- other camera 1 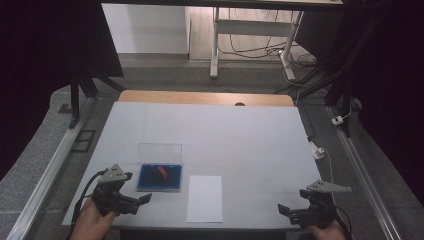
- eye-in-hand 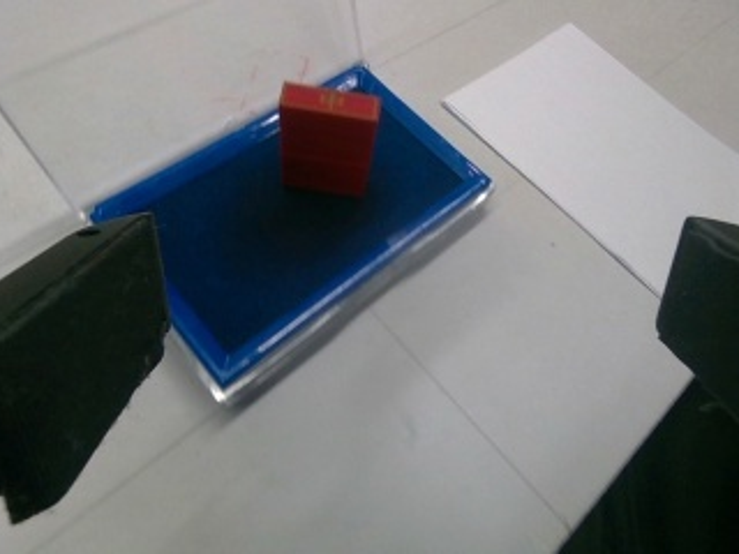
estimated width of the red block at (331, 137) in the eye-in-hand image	3.2 centimetres
